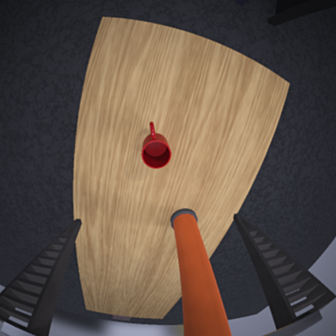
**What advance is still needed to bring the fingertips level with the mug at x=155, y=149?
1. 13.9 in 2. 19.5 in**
1.

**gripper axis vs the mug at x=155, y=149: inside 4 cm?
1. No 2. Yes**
1.

